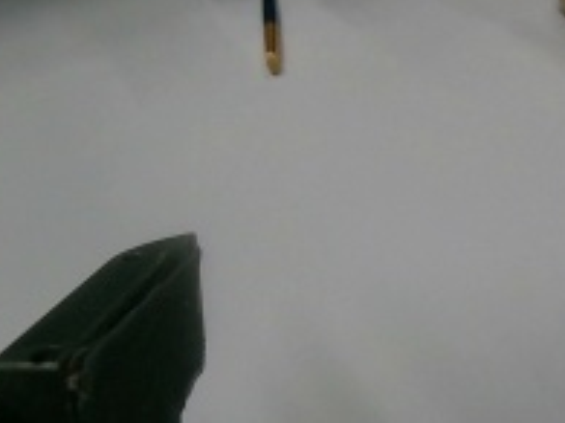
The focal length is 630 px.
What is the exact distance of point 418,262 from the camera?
0.208m

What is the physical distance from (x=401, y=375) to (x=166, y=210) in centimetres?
11.8

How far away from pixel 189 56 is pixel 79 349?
11.50 inches

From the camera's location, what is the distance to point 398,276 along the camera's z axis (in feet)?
0.672

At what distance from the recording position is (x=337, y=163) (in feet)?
0.837

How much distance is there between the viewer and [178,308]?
86mm

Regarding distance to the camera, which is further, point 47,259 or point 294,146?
point 294,146

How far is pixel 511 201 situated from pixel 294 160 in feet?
0.294

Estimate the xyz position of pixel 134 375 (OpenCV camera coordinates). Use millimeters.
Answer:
(-17, 19, 75)

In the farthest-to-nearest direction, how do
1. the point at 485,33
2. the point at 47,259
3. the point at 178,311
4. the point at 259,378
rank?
1. the point at 485,33
2. the point at 47,259
3. the point at 259,378
4. the point at 178,311

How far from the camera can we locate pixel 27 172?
289 millimetres

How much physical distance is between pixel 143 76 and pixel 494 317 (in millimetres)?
224

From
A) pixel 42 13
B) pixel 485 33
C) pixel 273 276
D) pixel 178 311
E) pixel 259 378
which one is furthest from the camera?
pixel 42 13

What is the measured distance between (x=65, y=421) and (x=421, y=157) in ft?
0.665

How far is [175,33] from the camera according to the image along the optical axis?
1.204 feet

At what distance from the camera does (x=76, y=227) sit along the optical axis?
0.835 feet

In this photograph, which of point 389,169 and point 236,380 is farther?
point 389,169

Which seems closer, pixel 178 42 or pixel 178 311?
pixel 178 311

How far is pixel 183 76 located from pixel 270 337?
17.4cm

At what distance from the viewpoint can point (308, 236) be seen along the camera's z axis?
0.745 ft

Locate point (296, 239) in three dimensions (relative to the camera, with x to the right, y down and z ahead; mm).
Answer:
(6, 10, 227)

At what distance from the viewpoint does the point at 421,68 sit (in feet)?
0.982

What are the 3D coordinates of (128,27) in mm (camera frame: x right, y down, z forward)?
(-85, -104, 383)
